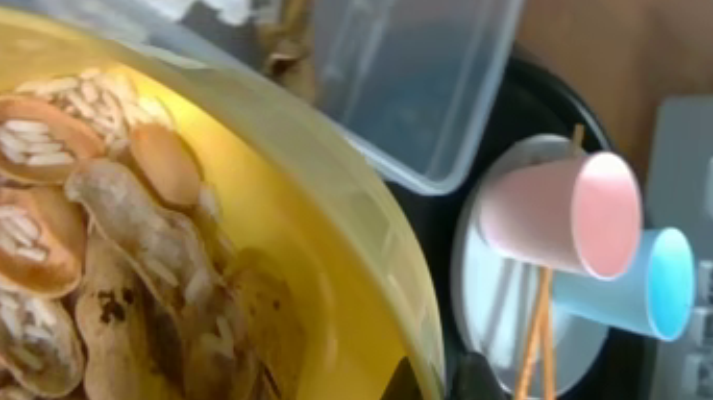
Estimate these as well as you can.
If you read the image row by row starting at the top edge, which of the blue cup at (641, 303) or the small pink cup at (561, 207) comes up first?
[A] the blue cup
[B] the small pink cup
B
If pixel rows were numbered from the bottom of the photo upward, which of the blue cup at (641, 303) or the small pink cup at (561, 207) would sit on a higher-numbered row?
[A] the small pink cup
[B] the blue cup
A
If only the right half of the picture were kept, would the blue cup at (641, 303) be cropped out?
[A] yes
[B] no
B
